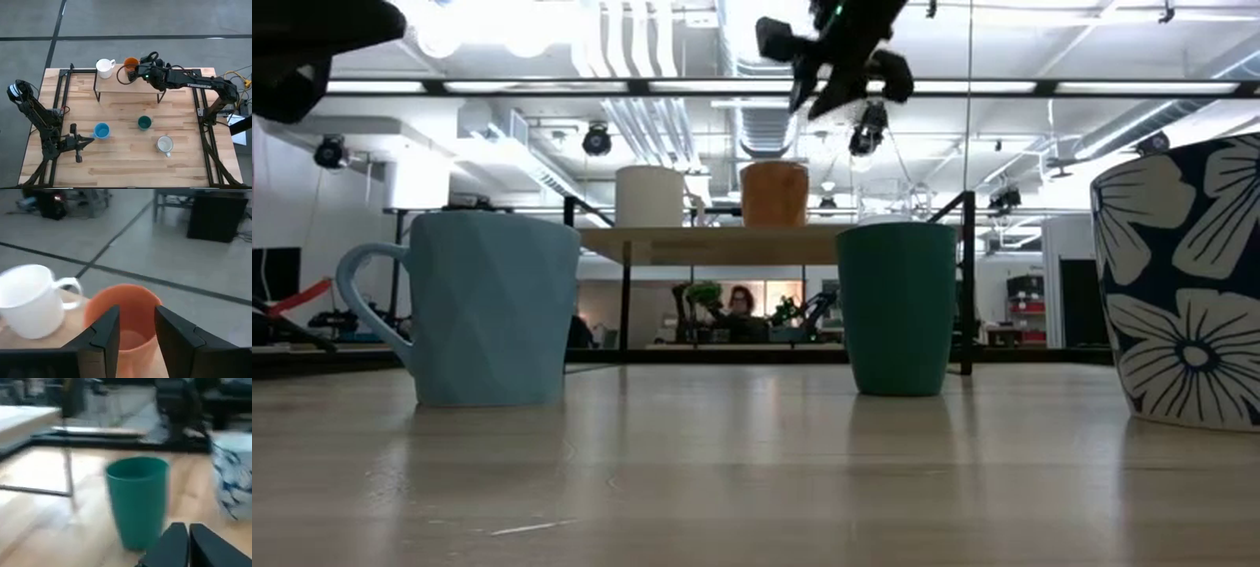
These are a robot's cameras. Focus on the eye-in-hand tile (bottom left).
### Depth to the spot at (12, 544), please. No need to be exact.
~0.46 meters

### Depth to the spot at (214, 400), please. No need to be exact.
~1.03 meters

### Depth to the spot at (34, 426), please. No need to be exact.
~0.49 meters

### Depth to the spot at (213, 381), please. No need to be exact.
~1.10 meters

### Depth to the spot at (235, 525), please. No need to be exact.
~0.49 meters

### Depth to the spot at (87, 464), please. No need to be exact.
~0.72 meters

